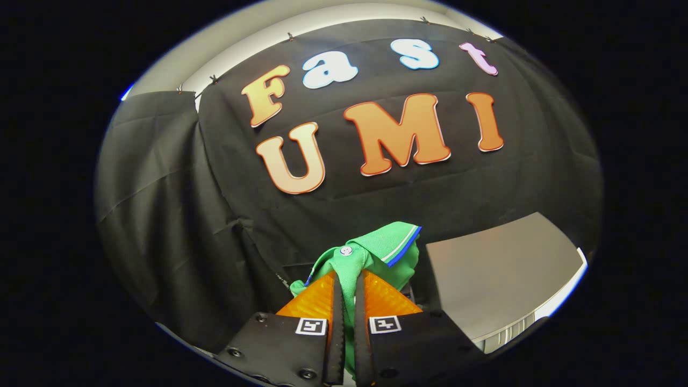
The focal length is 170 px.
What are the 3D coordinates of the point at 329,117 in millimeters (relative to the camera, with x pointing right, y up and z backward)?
(-70, 324, -555)

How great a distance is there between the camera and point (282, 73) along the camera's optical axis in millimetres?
490

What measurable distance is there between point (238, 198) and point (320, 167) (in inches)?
17.76

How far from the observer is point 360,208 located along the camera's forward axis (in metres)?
0.680

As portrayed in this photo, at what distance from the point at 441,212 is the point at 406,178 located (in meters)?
0.225

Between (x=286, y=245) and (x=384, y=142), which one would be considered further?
(x=286, y=245)

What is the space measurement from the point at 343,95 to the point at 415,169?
0.400 metres

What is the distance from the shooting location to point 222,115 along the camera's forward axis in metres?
0.577

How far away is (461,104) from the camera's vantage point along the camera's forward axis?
1.488 ft

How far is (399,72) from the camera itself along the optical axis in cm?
44.4

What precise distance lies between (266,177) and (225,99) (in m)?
0.544

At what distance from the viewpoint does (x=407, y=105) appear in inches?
19.51

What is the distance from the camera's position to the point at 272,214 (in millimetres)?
759

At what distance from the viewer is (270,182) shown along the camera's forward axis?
0.697 metres

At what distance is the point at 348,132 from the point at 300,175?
0.266 meters

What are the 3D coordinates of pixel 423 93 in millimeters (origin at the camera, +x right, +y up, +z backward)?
(265, 423, -466)

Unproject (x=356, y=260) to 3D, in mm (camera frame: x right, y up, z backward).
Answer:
(6, -61, -134)

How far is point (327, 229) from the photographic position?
739mm

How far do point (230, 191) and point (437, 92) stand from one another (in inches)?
39.74
